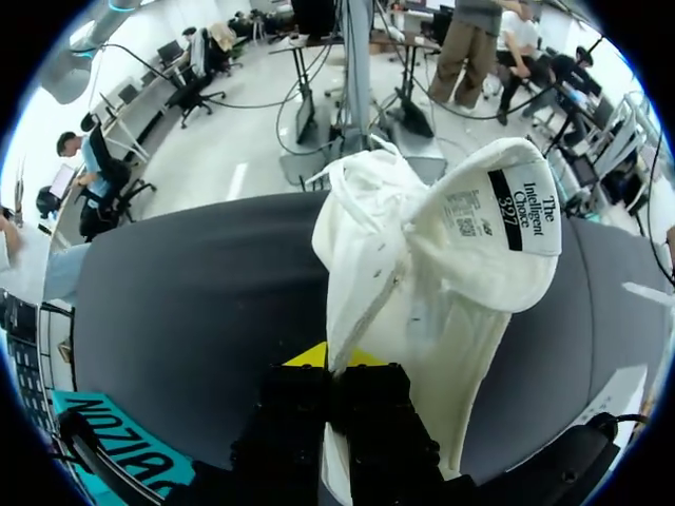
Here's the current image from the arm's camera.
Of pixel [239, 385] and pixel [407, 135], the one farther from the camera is pixel [407, 135].
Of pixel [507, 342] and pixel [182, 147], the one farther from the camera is pixel [182, 147].
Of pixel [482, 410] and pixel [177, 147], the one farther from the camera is pixel [177, 147].
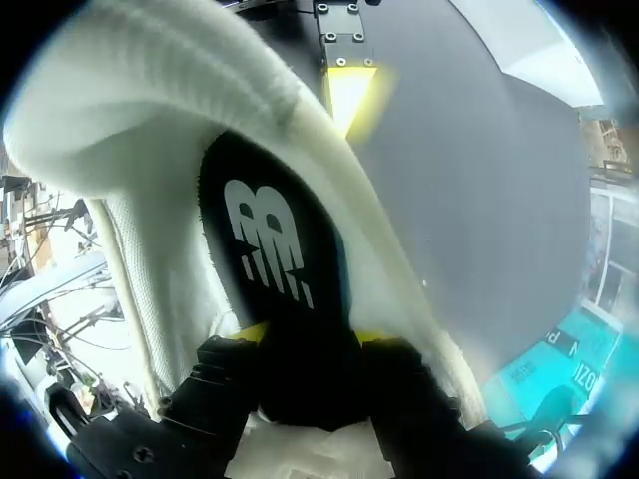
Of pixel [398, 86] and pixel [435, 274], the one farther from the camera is pixel [435, 274].
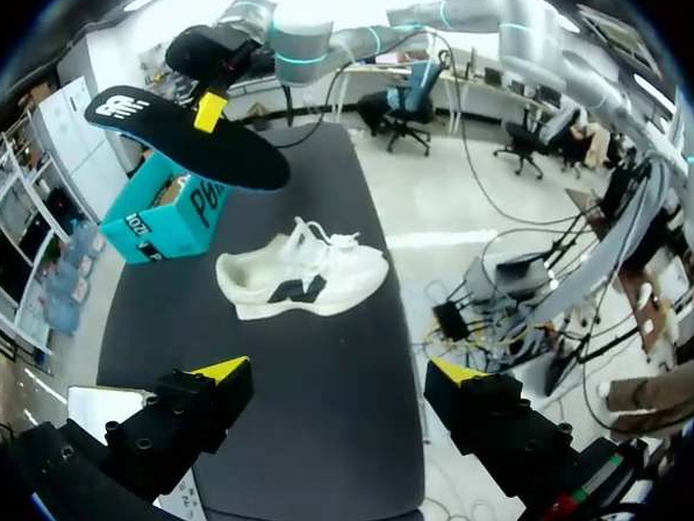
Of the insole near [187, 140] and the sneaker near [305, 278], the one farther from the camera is the sneaker.
